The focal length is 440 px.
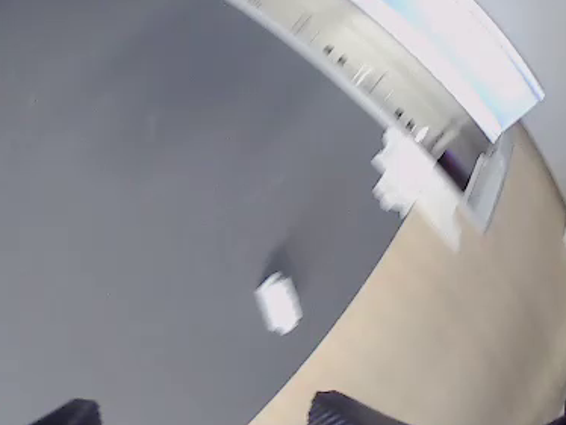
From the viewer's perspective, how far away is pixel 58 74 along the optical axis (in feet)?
0.748

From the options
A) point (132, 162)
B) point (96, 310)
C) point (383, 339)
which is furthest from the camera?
point (383, 339)

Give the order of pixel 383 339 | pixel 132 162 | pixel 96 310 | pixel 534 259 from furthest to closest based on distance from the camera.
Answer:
1. pixel 534 259
2. pixel 383 339
3. pixel 132 162
4. pixel 96 310

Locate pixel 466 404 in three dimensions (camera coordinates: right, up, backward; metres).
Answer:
(0.168, -0.165, -0.267)

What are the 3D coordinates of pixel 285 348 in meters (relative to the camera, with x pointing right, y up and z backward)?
(0.004, -0.079, -0.237)

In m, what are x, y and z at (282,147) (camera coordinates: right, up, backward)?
(0.000, 0.039, -0.257)

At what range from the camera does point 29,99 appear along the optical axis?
220 millimetres

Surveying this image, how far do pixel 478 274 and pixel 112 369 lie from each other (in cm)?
26.4

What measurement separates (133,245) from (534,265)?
350mm

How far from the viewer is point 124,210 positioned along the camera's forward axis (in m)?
0.226

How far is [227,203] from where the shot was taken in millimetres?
242

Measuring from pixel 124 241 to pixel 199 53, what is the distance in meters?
0.126

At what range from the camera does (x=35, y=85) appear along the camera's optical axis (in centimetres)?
22.3

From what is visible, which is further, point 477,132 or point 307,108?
point 477,132

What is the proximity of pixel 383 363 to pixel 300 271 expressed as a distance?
0.292ft

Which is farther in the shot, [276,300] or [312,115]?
[312,115]

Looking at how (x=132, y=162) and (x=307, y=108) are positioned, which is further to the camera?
(x=307, y=108)

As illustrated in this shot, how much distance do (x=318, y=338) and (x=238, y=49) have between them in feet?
0.617

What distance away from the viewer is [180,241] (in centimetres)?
23.2

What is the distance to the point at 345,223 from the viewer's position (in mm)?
260

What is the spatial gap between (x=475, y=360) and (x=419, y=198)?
14.9cm

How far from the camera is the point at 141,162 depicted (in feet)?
0.765

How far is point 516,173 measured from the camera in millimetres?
322
